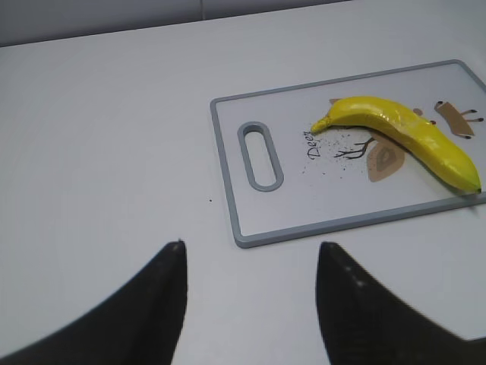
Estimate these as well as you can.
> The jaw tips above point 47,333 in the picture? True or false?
True.
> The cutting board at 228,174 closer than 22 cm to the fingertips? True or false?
False
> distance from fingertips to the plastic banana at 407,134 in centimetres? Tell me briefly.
Looks like 35.6 cm.
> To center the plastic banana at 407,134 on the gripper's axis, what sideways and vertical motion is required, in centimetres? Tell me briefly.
Go 17.7 cm right and 3.6 cm down.
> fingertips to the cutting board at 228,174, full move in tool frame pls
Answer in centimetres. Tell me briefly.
You'd move 2.3 cm left, 8.2 cm down and 30.1 cm forward.
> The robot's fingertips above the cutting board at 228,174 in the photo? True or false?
False.
